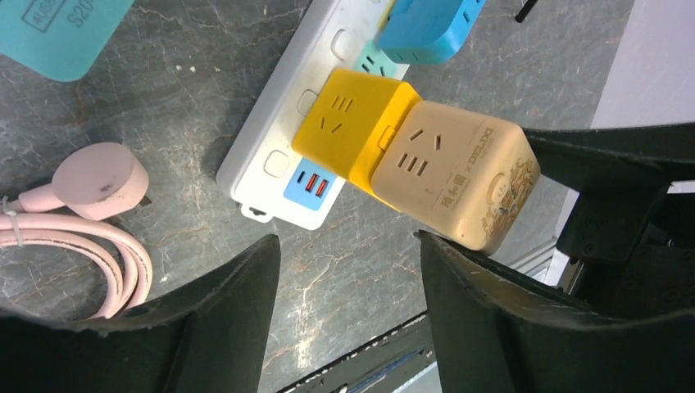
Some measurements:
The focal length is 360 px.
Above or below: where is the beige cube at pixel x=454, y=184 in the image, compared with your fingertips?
above

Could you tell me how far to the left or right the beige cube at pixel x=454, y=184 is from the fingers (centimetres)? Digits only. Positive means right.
4.7

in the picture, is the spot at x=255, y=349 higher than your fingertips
no

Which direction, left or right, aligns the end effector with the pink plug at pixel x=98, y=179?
left

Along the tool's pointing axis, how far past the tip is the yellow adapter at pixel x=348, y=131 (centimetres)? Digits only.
6.9

